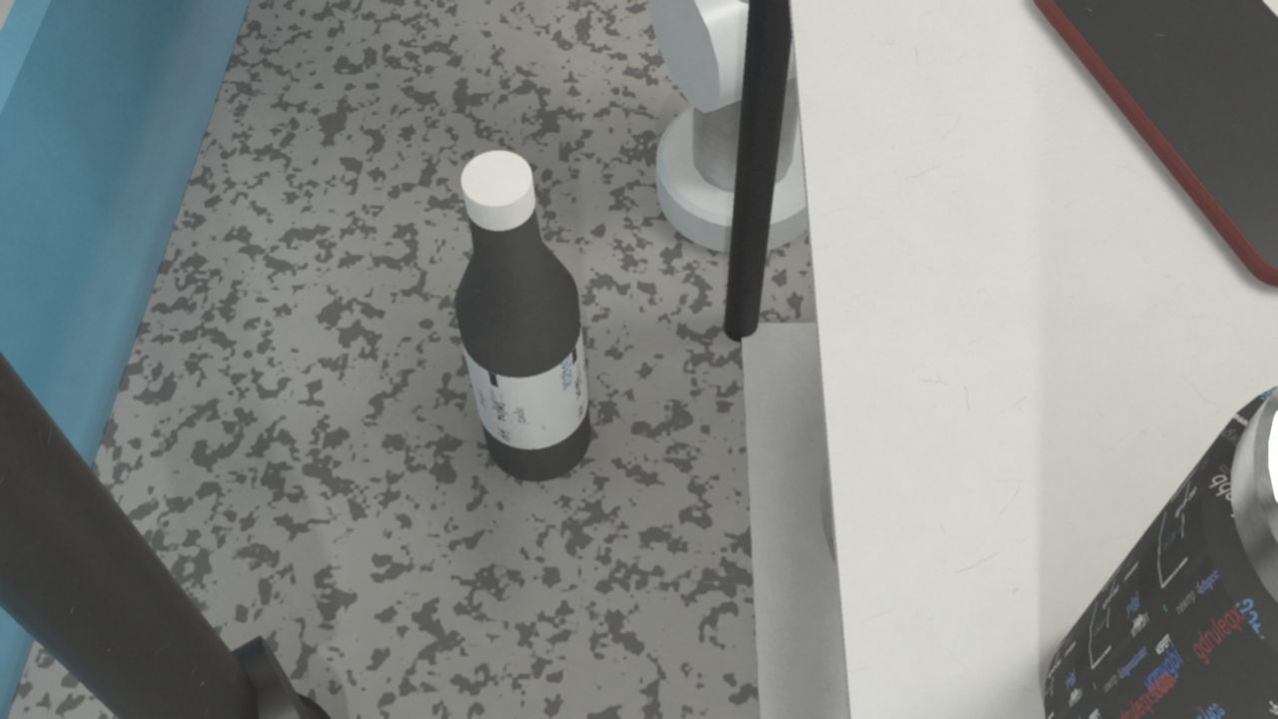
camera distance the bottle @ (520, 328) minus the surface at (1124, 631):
32.8 cm
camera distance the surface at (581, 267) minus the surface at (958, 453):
42.3 cm
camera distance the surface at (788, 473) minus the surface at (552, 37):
-18.1 cm
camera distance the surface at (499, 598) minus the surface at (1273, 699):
46.6 cm
